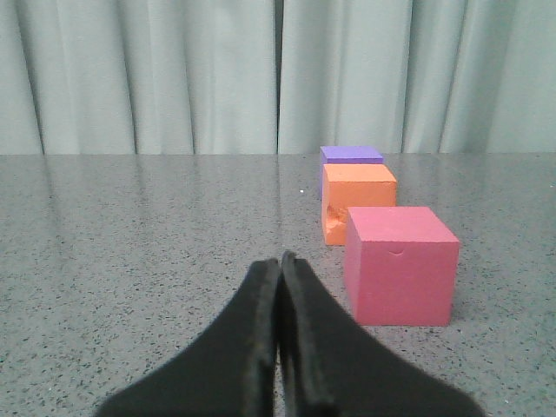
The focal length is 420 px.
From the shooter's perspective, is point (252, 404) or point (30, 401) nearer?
point (252, 404)

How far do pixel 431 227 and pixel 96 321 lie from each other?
0.228 metres

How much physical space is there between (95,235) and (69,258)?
46 millimetres

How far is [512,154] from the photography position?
719 mm

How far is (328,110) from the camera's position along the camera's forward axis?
732 mm

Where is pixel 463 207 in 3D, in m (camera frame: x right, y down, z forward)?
(0.207, 0.020, 0.481)

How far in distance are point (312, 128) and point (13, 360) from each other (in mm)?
567

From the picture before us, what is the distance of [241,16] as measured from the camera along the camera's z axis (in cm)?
66.9

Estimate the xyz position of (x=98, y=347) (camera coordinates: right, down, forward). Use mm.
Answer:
(-108, 96, 259)

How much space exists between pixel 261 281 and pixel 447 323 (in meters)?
0.214

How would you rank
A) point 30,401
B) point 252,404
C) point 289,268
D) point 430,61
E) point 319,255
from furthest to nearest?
point 430,61 → point 319,255 → point 30,401 → point 289,268 → point 252,404

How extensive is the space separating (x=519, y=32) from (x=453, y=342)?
1.998 feet

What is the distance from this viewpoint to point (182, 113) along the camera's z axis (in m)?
0.713

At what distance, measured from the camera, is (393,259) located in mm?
261

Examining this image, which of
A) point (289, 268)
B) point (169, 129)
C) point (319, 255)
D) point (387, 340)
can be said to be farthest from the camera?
point (169, 129)

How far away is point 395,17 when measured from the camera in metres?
0.645

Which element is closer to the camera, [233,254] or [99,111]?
[233,254]

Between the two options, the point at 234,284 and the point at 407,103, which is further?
the point at 407,103

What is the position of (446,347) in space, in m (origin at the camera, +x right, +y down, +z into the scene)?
(0.100, 0.094, 0.256)

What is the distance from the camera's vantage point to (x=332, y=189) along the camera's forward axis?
37.1 cm

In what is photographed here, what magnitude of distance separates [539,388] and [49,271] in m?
0.347

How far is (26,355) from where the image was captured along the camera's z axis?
25.2cm

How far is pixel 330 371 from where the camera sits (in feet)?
0.217
